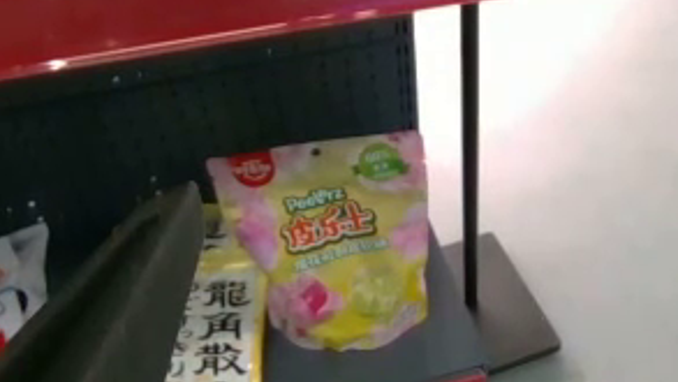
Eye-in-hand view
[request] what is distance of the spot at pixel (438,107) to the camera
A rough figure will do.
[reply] Approx. 2.0 m.
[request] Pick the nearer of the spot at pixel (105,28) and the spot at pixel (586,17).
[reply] The spot at pixel (105,28).
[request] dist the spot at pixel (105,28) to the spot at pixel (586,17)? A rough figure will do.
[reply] Approx. 2.0 m.
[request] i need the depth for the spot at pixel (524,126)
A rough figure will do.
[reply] Approx. 1.8 m.
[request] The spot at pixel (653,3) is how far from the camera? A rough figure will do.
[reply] Approx. 2.2 m.
